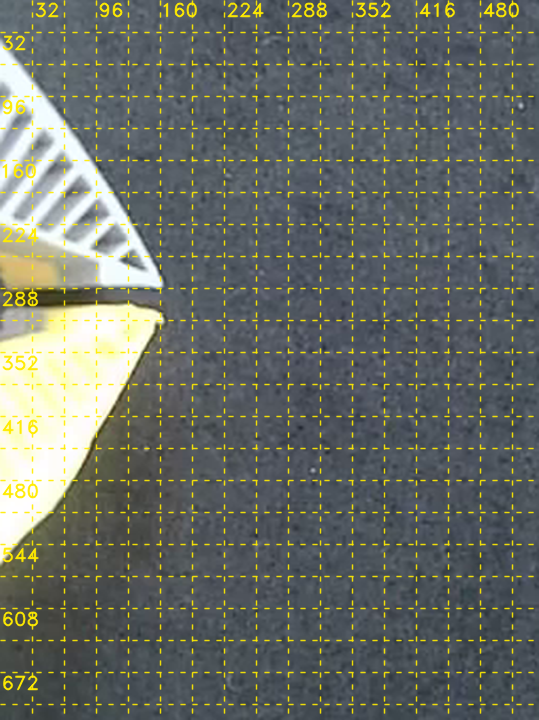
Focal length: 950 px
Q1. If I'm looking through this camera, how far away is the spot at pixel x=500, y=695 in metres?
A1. 0.162 m.

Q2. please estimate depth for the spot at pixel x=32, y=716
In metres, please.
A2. 0.145 m.

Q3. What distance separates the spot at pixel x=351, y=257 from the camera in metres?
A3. 0.163 m.

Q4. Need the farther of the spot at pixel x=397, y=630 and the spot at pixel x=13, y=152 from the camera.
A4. The spot at pixel x=397, y=630.

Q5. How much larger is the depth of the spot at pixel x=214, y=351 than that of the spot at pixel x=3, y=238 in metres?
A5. 0.054 m.

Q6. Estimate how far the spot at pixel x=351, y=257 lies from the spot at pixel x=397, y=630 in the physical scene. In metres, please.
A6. 0.063 m.

